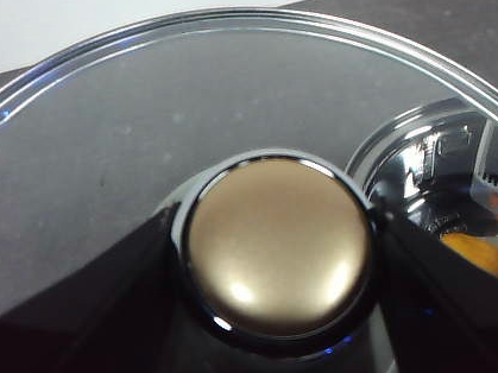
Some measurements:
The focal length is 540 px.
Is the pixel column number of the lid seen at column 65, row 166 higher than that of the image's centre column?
no

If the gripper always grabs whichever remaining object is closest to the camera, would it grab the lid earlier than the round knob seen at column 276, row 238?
no

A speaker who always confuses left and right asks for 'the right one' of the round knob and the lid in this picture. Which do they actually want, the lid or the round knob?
the lid

